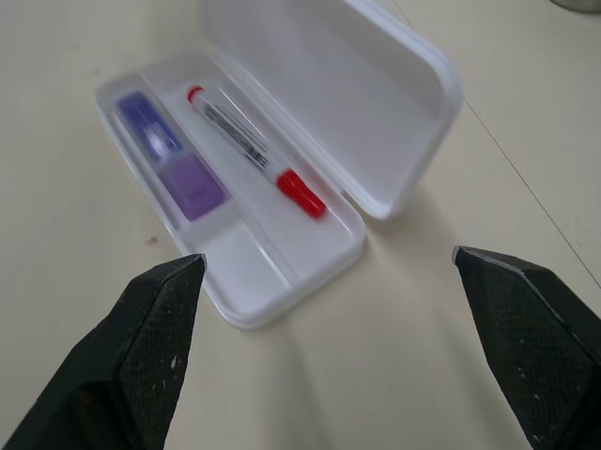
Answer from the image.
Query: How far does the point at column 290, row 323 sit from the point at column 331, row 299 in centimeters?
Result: About 2.6 cm
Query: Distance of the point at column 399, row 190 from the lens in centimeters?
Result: About 19.1 cm
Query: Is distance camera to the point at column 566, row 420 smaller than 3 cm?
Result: No
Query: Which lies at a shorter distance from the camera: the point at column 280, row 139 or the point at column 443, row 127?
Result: The point at column 443, row 127
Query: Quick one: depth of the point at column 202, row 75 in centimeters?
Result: About 28.1 cm
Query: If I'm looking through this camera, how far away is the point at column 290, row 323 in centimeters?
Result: About 19.4 cm
